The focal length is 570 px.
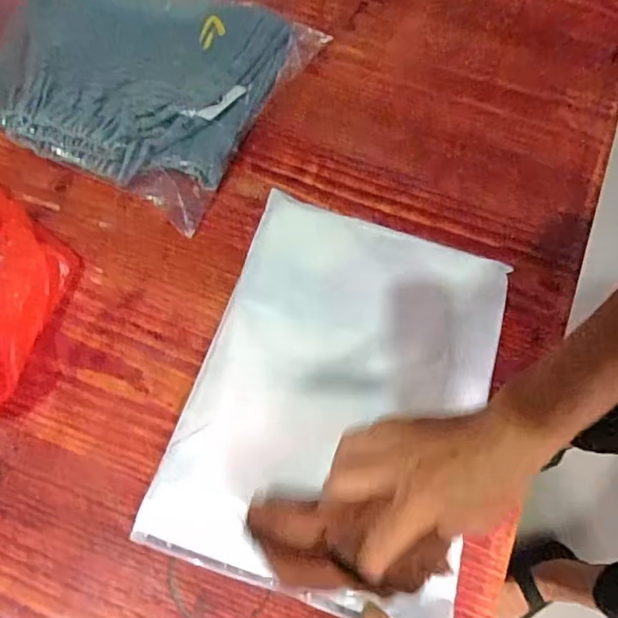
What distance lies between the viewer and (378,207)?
0.546 meters

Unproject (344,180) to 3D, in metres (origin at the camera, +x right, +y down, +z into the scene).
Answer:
(0.034, -0.125, 0.554)

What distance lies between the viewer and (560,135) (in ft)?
1.996

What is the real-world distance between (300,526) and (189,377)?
6.28 inches

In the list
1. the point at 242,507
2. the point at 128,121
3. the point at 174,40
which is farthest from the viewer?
the point at 174,40

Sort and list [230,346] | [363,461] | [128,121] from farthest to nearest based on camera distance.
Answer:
[128,121], [230,346], [363,461]

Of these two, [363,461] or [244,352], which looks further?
[244,352]

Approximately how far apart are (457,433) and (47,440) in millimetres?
304

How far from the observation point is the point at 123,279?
0.490 m

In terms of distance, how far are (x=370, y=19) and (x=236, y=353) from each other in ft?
1.442

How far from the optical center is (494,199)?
565 mm

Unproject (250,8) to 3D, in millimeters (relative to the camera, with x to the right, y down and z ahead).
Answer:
(-64, -325, 612)

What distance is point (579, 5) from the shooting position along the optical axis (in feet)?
2.270

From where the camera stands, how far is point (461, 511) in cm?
33.3

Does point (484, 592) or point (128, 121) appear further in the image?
point (128, 121)

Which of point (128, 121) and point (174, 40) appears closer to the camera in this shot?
point (128, 121)

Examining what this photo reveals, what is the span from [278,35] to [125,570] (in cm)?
52.5

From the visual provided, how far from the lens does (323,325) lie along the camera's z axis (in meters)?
0.470

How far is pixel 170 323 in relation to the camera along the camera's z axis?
1.567 ft

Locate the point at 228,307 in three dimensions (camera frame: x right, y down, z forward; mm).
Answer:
(-67, -2, 468)

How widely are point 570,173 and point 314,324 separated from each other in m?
0.322

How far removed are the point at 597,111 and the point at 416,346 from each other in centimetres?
36.9

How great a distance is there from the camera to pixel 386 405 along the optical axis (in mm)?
456
